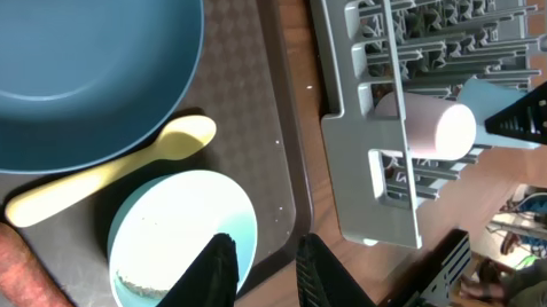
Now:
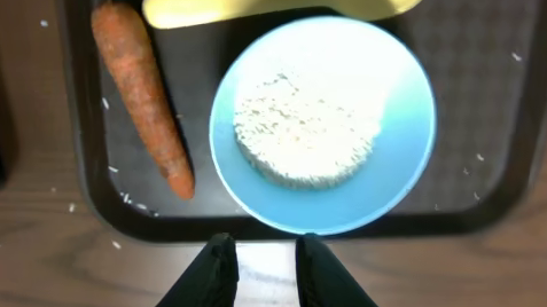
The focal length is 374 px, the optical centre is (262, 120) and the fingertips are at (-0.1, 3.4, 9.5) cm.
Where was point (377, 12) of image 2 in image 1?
[192, 149]
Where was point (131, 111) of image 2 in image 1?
out of view
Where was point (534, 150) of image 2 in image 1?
[306, 191]
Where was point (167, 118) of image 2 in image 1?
[59, 295]
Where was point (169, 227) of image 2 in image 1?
out of view
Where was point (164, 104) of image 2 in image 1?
[52, 286]
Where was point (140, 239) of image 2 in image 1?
out of view
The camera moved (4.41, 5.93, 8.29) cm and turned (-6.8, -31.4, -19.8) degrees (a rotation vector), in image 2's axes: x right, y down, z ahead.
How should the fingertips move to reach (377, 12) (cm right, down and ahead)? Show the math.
Match in image 1: (192, 149)
Lens distortion: small
Without the rotation = (192, 149) rotated by (6.8, 31.4, 19.8) degrees = (402, 115)
Disparity in y = 115 − 12 = 103 px
Pixels from centre = 115 − 120 = -5 px
Depth = (focal length × move down − pixels from centre × move ahead) ÷ disparity = (374 × 5.93 − (-5) × 8.29) ÷ 103 = (2217.82 − (-41.45)) ÷ 103 = 2259.27 ÷ 103 = 21.9 cm
Right of the camera = (x − centre x) × depth ÷ focal length = (377 − 262) × 21.9 ÷ 374 = 6.7 cm
Down from the camera = (y − centre y) × depth ÷ focal length = (12 − 120) × 21.9 ÷ 374 = -6.3 cm
From the fingertips = (right, down, depth) − fingertips = (6.7, -6.3, 21.9) − (-0.1, 3.4, 9.5) = (6.8, -9.7, 12.4) cm
Between the fingers? no
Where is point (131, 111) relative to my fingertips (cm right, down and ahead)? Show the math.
Match in image 1: out of view, so can't triangulate
Estimated depth ≈ 21.3 cm
Right of the camera = (x − centre x) × depth ÷ focal length = (131 − 262) × 21.3 ÷ 374 = -7.5 cm
Down from the camera = (y − centre y) × depth ÷ focal length = (111 − 120) × 21.3 ÷ 374 = -0.5 cm
From the fingertips = (right, down, depth) − fingertips = (-7.5, -0.5, 21.3) − (-0.1, 3.4, 9.5) = (-7.4, -3.9, 11.8) cm
Between the fingers? no
